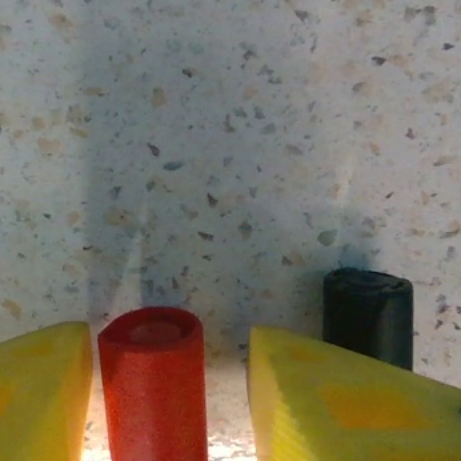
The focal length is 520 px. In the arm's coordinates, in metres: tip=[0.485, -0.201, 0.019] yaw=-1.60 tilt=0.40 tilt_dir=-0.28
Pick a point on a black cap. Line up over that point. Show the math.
Black cap: at (367, 303)
Going straight down, the gripper lands at: (168, 352)
Gap right in the image ≈ 0.033 m
Gap up in the image ≈ 0.011 m
Image right, in the arm's axes = (cos(yaw), sin(yaw)) = (cos(-1.60), sin(-1.60)) = (-0.029, -1.000)
Image up, in the arm's axes = (-sin(yaw), cos(yaw)) = (1.000, -0.029)
Move = gap right * image right + gap up * image up = 0.033 * (-0.029, -1.000) + 0.011 * (1.000, -0.029) = (0.010, -0.033) m
New position = tip + move = (0.485, -0.201) + (0.010, -0.033) = (0.495, -0.234) m
Distance to move = sqrt(0.010^2 + (-0.033)^2) = 0.034 m
Lined up before the move (within 0.02 m)? 0.034 >= 0.02, so no
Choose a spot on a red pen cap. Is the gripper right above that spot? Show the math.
Red pen cap: at (151, 348)
Going straight down, the gripper lands at: (168, 352)
Gap right in the image ≈ -0.003 m
Gap up in the image ≈ 0.006 m
Image right, in the arm's axes = (cos(yaw), sin(yaw)) = (cos(-1.60), sin(-1.60)) = (-0.029, -1.000)
Image up, in the arm's axes = (-sin(yaw), cos(yaw)) = (1.000, -0.029)
Move = gap right * image right + gap up * image up = -0.003 * (-0.029, -1.000) + 0.006 * (1.000, -0.029) = (0.006, 0.003) m
New position = tip + move = (0.485, -0.201) + (0.006, 0.003) = (0.491, -0.198) m
Distance to move = sqrt(0.006^2 + 0.003^2) = 0.007 m
Lined up (within 0.02 m)? 0.007 < 0.02, so yes
